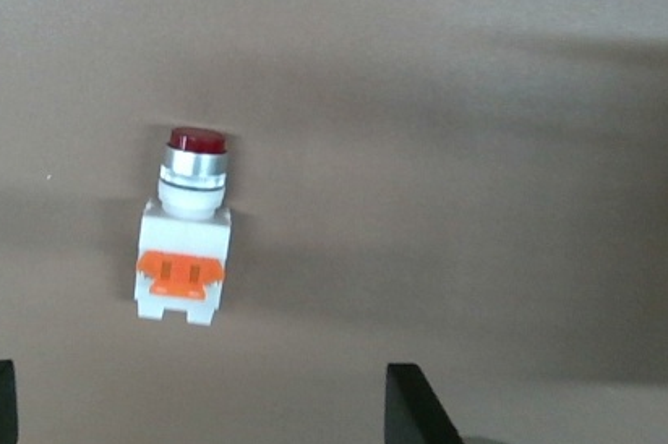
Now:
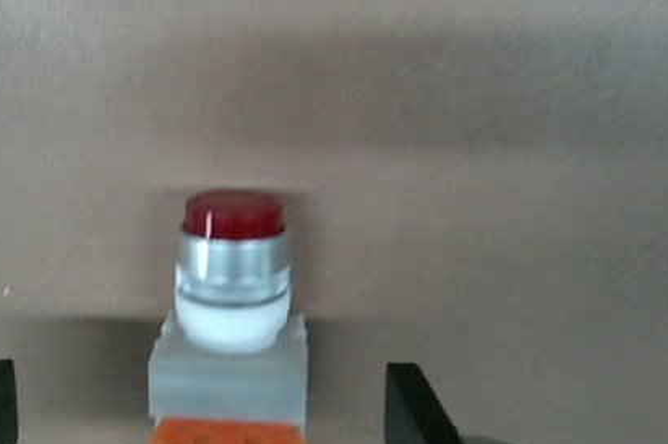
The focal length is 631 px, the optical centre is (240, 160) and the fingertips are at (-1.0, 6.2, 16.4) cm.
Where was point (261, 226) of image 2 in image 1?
[213, 147]
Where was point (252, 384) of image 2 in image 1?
[198, 235]
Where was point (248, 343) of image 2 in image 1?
[198, 212]
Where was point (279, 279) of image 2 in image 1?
[220, 178]
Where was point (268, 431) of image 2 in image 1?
[204, 262]
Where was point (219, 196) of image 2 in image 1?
[190, 130]
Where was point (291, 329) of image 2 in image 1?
[222, 211]
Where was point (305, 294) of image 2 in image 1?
[233, 195]
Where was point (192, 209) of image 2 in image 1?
[175, 134]
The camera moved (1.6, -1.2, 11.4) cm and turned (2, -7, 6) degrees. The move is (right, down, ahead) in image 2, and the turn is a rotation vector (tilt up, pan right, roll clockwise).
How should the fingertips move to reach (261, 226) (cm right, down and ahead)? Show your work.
Match in image 1: (213, 147)
Lens distortion: small
Without the rotation = (213, 147) rotated by (-2, 7, -6) degrees = (290, 168)
Disparity in y = 168 - 226 = -58 px
Pixels from centre = 168 - 160 = 8 px
Depth = (focal length × move down - pixels from centre × move ahead) / disparity = (631 × (-1.2) - 8 × 11.4) / (-58) = (-757.2 - 91.2) / (-58) = -848.4 / (-58) = 14.6 cm
Right of the camera = (x - centre x) × depth / focal length = (261 - 240) × 14.6 / 631 = 0.5 cm
Down from the camera = (y - centre y) × depth / focal length = (226 - 160) × 14.6 / 631 = 1.5 cm
From the fingertips = (right, down, depth) - fingertips = (0.5, 1.5, 14.6) - (-1.0, 6.2, 16.4) = (1.5, -4.7, -1.8) cm
Would closing now pinch that exact spot? no
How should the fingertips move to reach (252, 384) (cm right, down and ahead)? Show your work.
Match in image 1: (198, 235)
Lens distortion: small
Without the rotation = (198, 235) rotated by (-2, 7, -6) degrees = (284, 257)
Disparity in y = 257 - 384 = -127 px
Pixels from centre = 257 - 160 = 97 px
Depth = (focal length × move down - pixels from centre × move ahead) / disparity = (631 × (-1.2) - 97 × 11.4) / (-127) = (-757.2 - 1105.8) / (-127) = -1863 / (-127) = 14.7 cm
Right of the camera = (x - centre x) × depth / focal length = (252 - 240) × 14.7 / 631 = 0.3 cm
Down from the camera = (y - centre y) × depth / focal length = (384 - 160) × 14.7 / 631 = 5.2 cm
From the fingertips = (right, down, depth) - fingertips = (0.3, 5.2, 14.7) - (-1.0, 6.2, 16.4) = (1.3, -1.0, -1.7) cm
Would closing now pinch that exact spot? maybe
